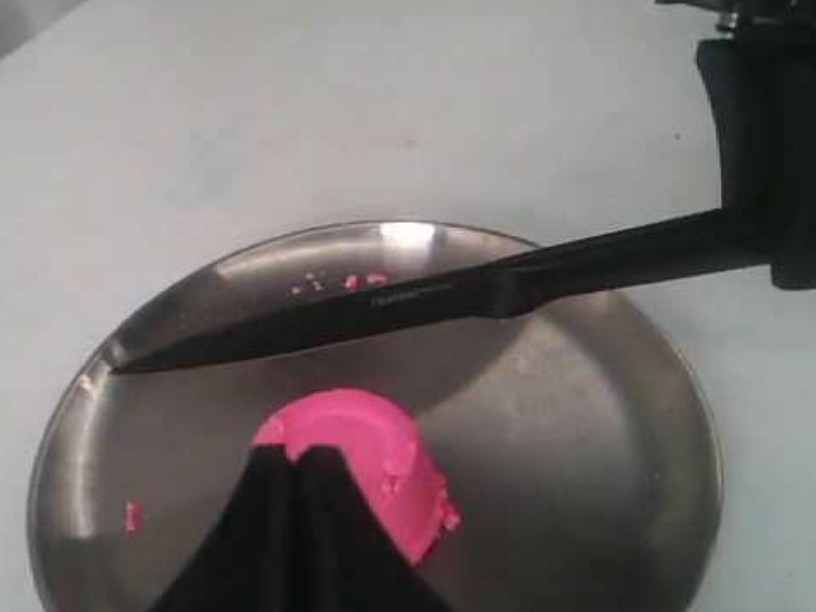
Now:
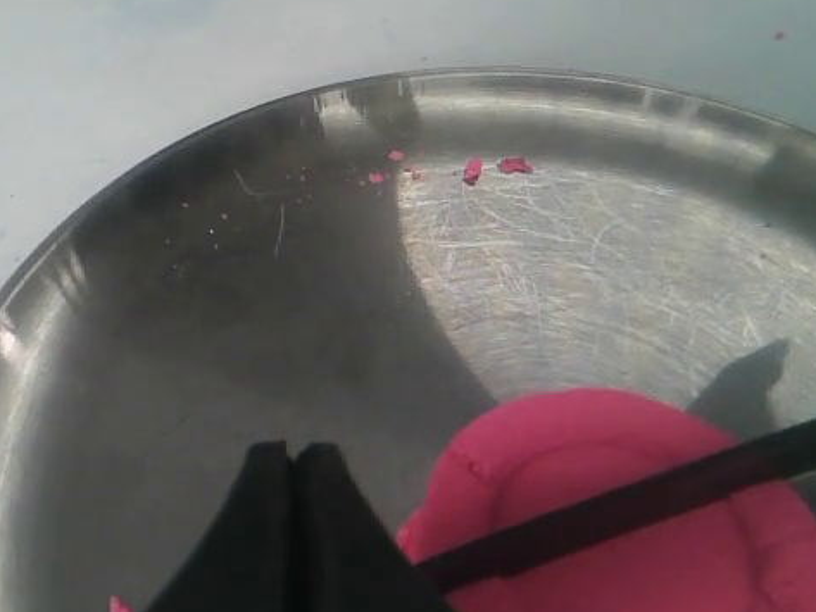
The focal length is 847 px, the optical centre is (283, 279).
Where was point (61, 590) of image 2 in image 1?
[105, 494]
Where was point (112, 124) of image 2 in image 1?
[157, 267]
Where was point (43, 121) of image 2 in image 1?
[120, 268]
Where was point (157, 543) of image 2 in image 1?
[151, 474]
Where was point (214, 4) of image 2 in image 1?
[226, 187]
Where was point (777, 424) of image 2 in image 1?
[475, 410]
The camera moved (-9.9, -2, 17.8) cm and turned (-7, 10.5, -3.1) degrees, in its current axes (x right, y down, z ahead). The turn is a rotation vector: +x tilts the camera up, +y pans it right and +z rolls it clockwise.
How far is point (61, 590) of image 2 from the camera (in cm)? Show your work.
Same point in image 1: (105, 494)
Lens distortion: small
With the camera's turn undone = (105, 494) rotated by (7, -10.5, 3.1) degrees = (-69, 381)
Shift in y = 381 - 590 = -209 px
Pixels from centre = 381 - 279 = 102 px
Depth = (focal length * move down - pixels from centre * move ahead) / shift = (847 * (-2) - 102 * 17.8) / (-209) = (-1694 - 1815.6) / (-209) = -3509.6 / (-209) = 16.8 cm
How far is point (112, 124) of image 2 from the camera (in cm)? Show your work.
Same point in image 1: (157, 267)
Lens distortion: small
With the camera's turn undone = (157, 267) rotated by (7, -10.5, 3.1) degrees = (-6, 148)
Shift in x = -6 - 112 = -118 px
Pixels from centre = -6 - 283 = -289 px
Depth = (focal length * move right - pixels from centre * move ahead) / shift = (847 * (-9.9) - (-289) * 17.8) / (-118) = (-8385.3 - (-5144.2)) / (-118) = -3241.1 / (-118) = 27.5 cm
